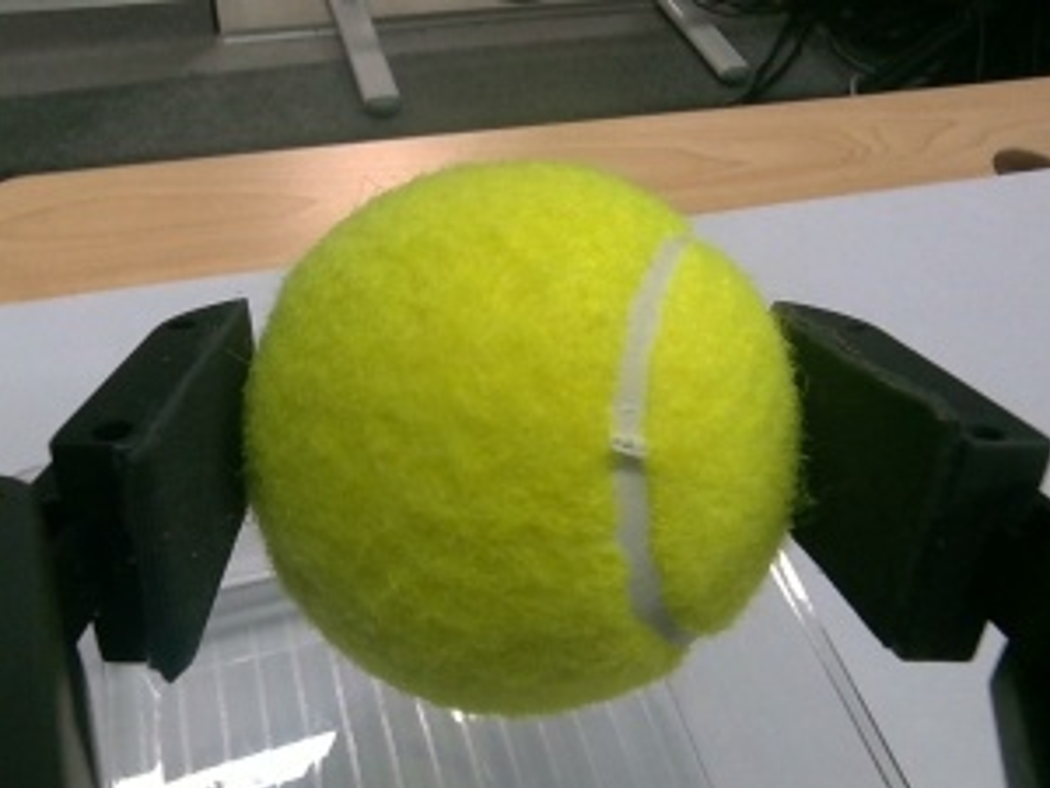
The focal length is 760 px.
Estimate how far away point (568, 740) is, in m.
0.201
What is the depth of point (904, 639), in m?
0.084
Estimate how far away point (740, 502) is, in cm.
8.3
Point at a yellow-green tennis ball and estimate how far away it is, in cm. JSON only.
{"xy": [523, 436], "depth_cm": 7.6}
